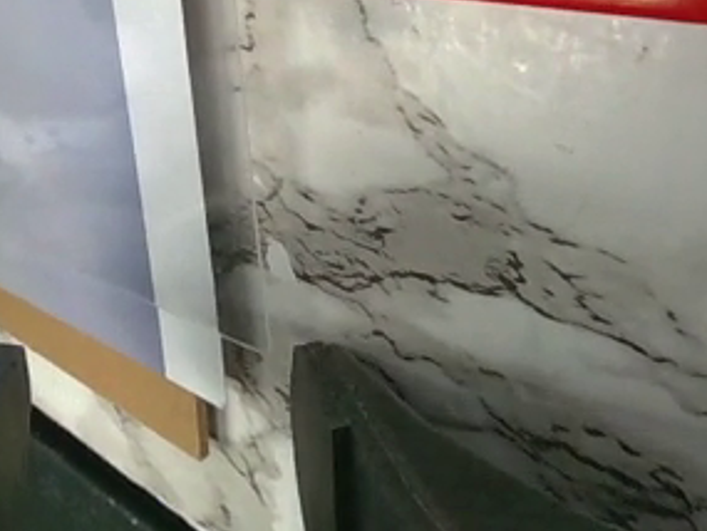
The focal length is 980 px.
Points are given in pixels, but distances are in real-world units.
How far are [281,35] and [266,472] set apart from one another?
0.265 ft

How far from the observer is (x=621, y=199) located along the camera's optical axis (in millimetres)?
110

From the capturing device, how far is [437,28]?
11.6 cm

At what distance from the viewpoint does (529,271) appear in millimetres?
121

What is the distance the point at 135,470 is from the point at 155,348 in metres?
0.047

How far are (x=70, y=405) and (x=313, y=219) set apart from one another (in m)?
0.106

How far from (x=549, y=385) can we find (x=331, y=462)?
32 millimetres

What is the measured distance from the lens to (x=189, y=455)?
0.181 meters

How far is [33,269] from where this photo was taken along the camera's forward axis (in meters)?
0.199

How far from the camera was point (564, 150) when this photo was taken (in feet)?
0.367

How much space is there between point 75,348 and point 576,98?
0.411ft

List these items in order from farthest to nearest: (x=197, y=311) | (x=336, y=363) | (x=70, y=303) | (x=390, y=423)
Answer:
(x=70, y=303), (x=197, y=311), (x=336, y=363), (x=390, y=423)

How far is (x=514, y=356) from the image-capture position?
12.8 centimetres

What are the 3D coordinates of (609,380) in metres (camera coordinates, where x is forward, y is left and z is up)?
(0.120, -0.029, -0.013)

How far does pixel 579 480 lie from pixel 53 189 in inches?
4.30

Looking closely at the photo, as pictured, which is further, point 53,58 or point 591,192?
point 53,58

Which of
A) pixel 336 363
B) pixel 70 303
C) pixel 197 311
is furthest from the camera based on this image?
pixel 70 303

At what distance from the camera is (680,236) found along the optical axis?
10.7 cm

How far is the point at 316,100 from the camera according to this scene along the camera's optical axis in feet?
0.437

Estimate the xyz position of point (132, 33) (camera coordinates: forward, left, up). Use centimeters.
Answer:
(14.9, 3.5, 3.6)

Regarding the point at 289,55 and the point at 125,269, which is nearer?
the point at 289,55

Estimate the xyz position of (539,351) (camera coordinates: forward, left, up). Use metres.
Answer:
(0.125, -0.022, -0.010)
